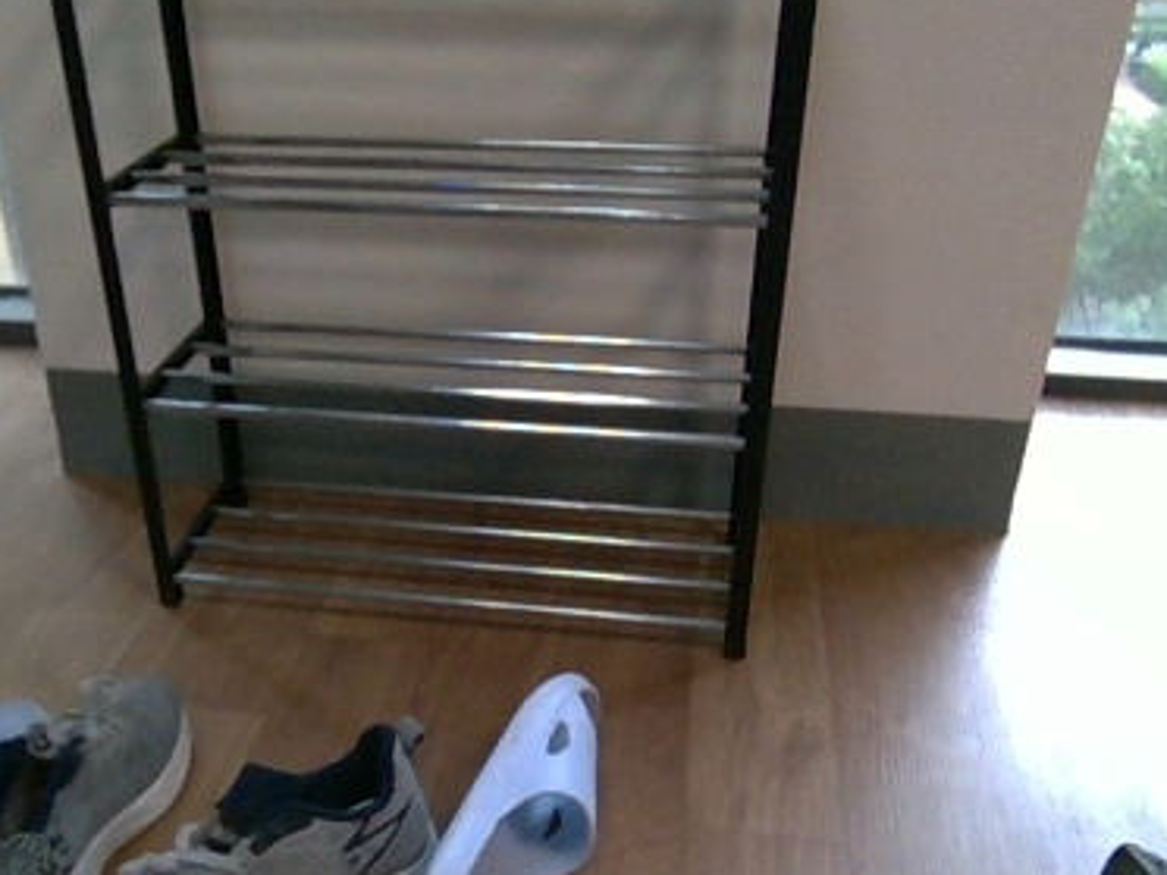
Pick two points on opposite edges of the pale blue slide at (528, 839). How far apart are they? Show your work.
Real size ≈ 8.4 cm
Endpoints: (465, 800), (575, 868)
Size in the image = √((575 − 465)² + (868 − 800)²) = 129 px
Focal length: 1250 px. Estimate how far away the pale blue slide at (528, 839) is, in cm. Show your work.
Depth = focal length × real size / size in the image = 1250 × 8.4 / 129 = 81.4 cm
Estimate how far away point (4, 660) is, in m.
1.024
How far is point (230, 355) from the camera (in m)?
1.206
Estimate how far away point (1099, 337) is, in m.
1.441
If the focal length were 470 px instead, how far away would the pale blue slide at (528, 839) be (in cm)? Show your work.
Depth = focal length × real size / size in the image = 470 × 8.4 / 129 = 30.6 cm
